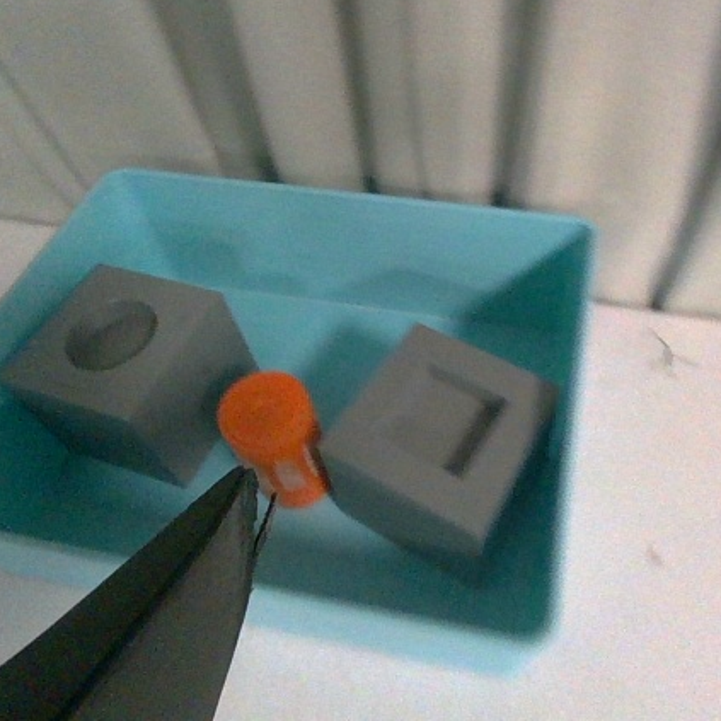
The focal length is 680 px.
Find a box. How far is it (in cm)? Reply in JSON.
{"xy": [323, 273], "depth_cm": 46.9}
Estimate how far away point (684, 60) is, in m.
0.328
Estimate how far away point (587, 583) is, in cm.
36.6
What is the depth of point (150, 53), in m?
0.389
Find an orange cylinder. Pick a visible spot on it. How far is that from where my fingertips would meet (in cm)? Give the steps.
Where the fingertips would meet: at (504, 472), depth ~ 10.0 cm
Orange cylinder: at (266, 413), depth ~ 34.0 cm
Ahead = object depth - fingertip depth = 34.0 - 10.0 = 24.0 cm
Right of the fingertips ~ -10.0 cm
Down from the fingertips ~ 2.4 cm
Distance = sqrt(ahead**2 + right**2 + down**2) = sqrt(24.0**2 + (-10.0)**2 + 2.4**2) = 26.1 cm
